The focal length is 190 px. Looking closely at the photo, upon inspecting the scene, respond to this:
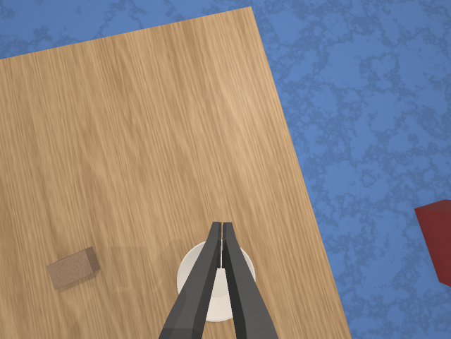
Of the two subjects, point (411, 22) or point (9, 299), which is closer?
point (9, 299)

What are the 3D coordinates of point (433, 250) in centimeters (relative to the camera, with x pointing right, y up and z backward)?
(122.5, -47.5, -114.6)

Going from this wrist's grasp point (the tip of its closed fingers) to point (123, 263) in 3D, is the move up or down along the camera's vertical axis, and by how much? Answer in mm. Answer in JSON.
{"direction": "down", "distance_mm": 140}

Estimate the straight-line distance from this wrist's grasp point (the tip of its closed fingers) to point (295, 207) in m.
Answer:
0.316

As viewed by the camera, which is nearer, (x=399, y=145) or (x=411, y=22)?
(x=399, y=145)

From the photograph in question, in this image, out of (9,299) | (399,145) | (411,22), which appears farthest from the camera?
(411,22)

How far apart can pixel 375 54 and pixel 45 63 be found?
5.598 feet

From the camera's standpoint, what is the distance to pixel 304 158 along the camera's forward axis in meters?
1.198

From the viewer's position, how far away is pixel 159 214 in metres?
0.395

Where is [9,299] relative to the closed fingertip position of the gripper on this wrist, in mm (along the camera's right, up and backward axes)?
(-405, -201, -235)

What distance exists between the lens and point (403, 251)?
1.174m

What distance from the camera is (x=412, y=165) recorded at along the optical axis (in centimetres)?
122.6

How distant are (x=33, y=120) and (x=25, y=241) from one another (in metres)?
0.241

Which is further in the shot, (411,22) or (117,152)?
(411,22)

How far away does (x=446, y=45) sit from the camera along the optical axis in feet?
4.315

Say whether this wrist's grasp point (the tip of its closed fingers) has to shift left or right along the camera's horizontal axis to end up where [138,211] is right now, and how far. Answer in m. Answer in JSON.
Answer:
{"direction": "left", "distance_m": 0.173}

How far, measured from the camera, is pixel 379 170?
121.3 cm

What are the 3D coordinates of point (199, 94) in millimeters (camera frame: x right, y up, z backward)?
(-57, 161, -421)

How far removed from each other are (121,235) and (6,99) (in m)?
0.368

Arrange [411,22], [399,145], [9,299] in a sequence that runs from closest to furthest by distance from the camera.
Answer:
[9,299], [399,145], [411,22]

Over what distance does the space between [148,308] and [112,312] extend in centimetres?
6.8

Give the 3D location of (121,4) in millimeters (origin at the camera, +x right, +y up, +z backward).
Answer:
(-659, 1042, -1234)

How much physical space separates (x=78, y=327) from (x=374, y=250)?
4.688ft

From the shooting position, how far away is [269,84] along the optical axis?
431mm

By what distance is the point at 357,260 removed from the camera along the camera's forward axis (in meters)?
1.157

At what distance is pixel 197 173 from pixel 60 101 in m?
0.322

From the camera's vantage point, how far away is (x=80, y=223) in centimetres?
38.6
